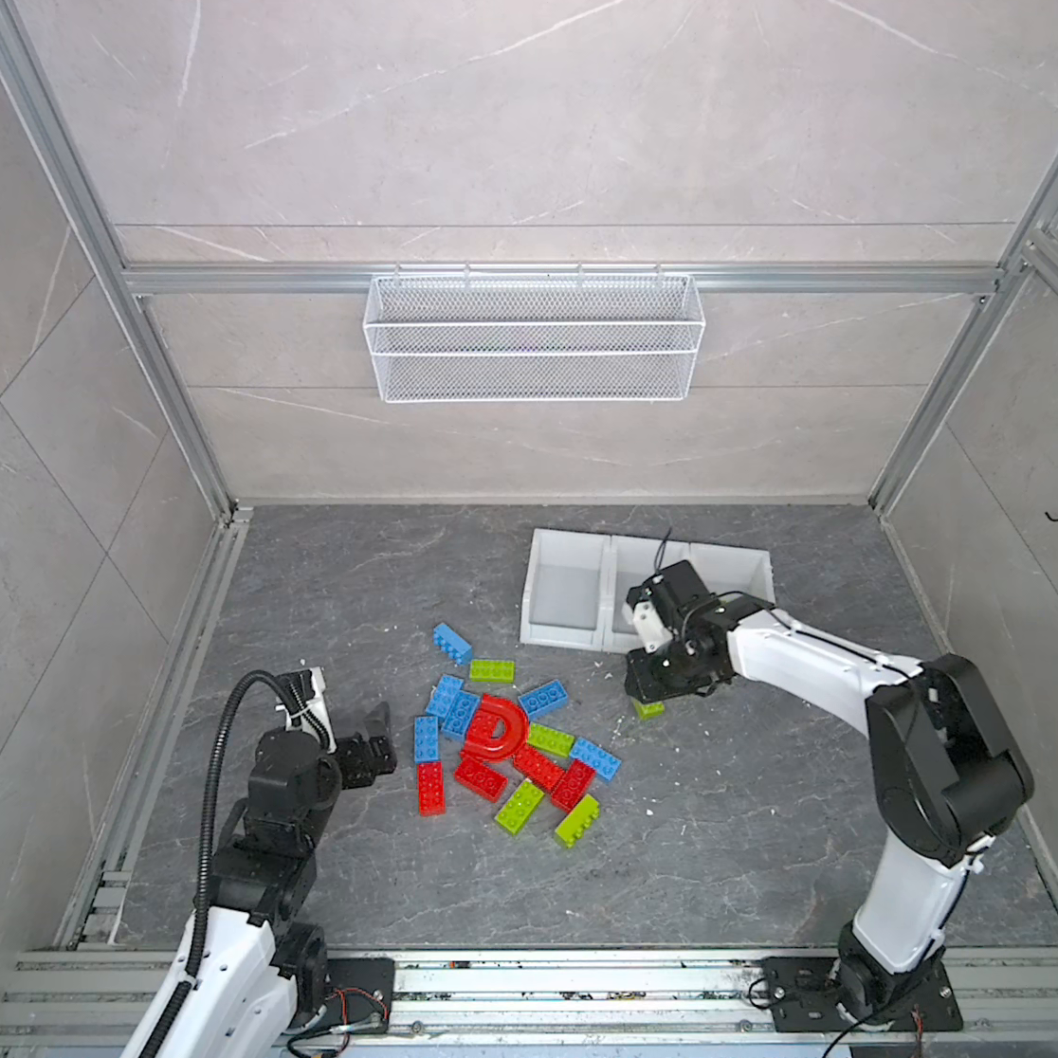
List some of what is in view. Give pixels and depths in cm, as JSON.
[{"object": "blue lego brick", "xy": [546, 699], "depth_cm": 96.5}, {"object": "green lego brick", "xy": [578, 820], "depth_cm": 84.8}, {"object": "white wire mesh basket", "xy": [467, 321], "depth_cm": 93.5}, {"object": "red lego brick", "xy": [538, 767], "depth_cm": 90.2}, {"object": "black corrugated cable hose", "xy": [193, 939], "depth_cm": 53.0}, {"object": "red lego brick", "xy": [575, 780], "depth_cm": 89.6}]
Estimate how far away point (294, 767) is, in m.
0.611
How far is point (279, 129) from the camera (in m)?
0.808
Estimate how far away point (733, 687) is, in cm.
100.1
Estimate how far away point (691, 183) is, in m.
0.858
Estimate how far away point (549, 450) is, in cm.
118.9
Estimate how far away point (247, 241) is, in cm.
90.9
